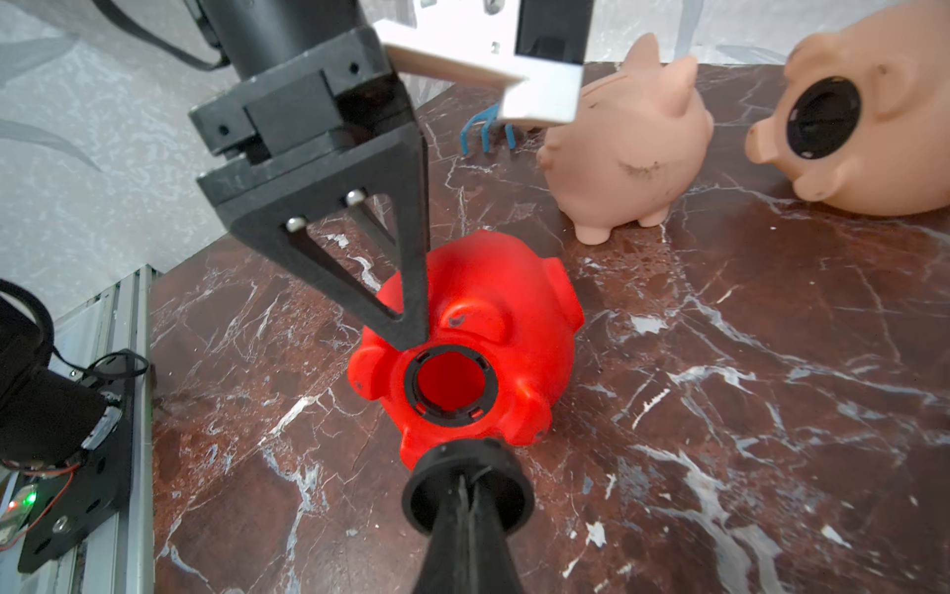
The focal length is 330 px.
In the wrist view, how should the gripper be shifted to sit in line with the tan piggy bank @ (x=621, y=162)? Answer: right: 10.4cm and up: 6.5cm
Euclidean distance, fingertips → the red piggy bank @ (x=480, y=382)? Answer: 7.0cm
Guess how far the tan piggy bank @ (x=621, y=162) is from the lens. Answer: 22.5cm
